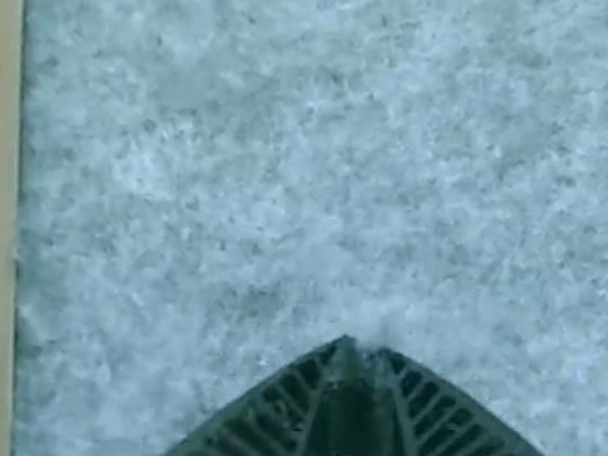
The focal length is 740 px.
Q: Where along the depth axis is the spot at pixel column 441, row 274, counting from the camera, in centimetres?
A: About 13.4 centimetres.
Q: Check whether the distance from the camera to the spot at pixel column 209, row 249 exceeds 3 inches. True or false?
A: True.
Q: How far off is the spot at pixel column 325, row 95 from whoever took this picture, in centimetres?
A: About 14.3 centimetres.
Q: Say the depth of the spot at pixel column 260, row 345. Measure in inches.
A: About 5.5 inches.
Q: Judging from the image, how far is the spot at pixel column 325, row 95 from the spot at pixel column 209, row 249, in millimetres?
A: About 36 millimetres.
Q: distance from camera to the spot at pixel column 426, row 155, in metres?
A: About 0.138 metres.
